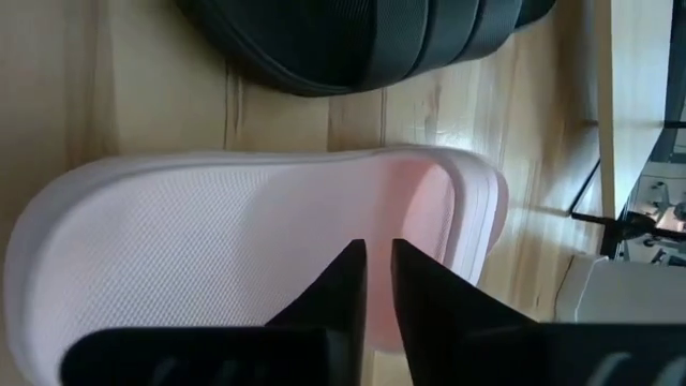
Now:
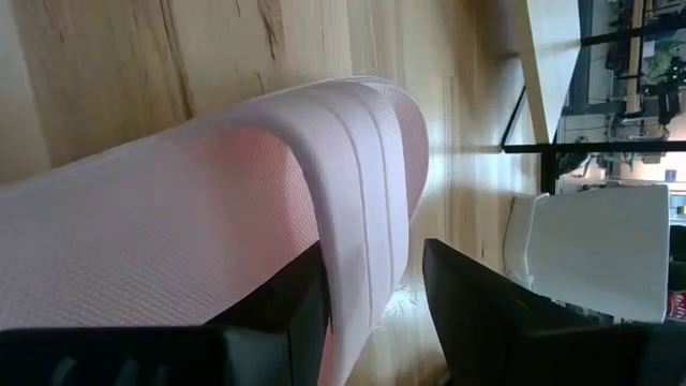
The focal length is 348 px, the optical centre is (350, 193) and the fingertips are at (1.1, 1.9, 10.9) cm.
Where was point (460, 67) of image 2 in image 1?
[545, 151]
